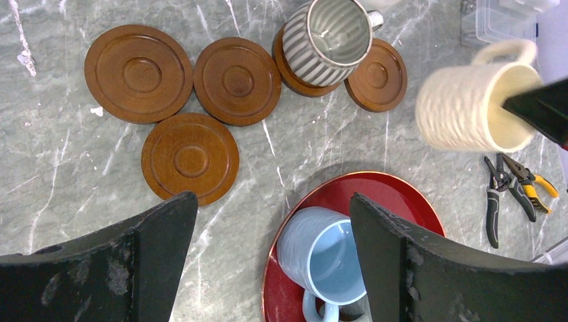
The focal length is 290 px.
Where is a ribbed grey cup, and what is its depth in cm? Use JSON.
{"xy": [329, 41], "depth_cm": 37.8}
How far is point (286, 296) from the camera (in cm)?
37.3
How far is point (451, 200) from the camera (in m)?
0.484
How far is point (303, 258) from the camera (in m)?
0.304
